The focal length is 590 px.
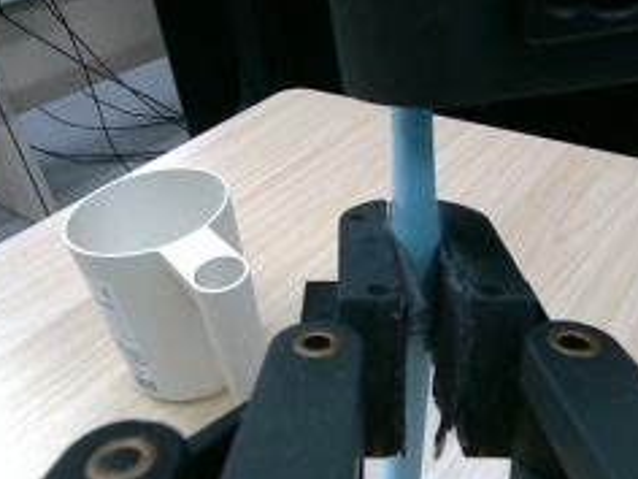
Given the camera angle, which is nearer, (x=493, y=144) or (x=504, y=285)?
(x=504, y=285)

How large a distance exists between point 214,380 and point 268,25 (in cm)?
117.1

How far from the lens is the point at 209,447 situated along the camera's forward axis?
0.07 metres

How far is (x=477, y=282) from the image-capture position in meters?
0.08

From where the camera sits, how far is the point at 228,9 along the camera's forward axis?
1309mm

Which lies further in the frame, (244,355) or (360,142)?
(360,142)

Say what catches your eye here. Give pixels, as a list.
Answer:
- brush (412, 171)

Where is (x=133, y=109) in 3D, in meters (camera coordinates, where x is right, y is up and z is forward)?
(-0.640, 0.454, 2.072)

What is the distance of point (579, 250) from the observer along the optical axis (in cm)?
35.6

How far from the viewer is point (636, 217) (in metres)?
0.38

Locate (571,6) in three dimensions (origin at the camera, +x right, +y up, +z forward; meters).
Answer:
(0.026, 0.024, 0.056)

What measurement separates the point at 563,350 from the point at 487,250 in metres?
0.02

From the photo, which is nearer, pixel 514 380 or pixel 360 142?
pixel 514 380

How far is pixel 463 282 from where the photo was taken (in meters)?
0.08

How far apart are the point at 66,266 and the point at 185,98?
1143 millimetres

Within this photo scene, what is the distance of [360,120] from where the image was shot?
0.55m

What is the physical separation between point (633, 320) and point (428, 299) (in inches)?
10.38

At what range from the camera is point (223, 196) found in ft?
0.93
